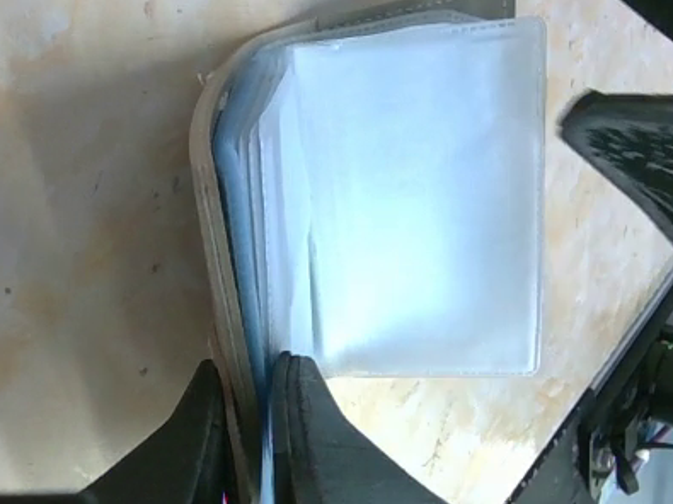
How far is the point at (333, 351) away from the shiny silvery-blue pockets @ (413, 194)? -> about 4.8 cm
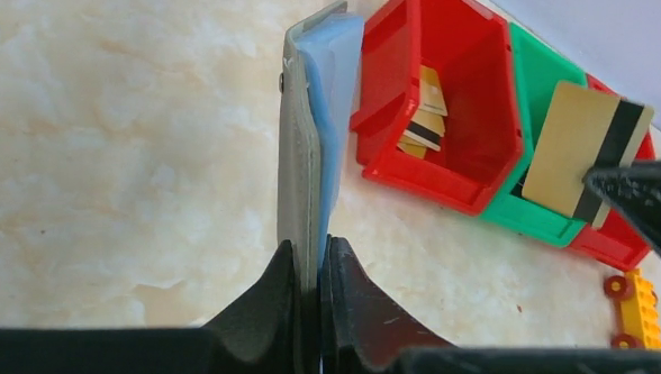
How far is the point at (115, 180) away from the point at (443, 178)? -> about 23.9 cm
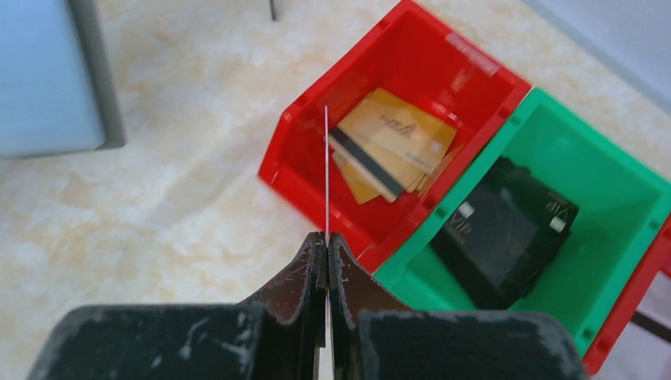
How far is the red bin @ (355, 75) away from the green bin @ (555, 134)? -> about 15.8 cm
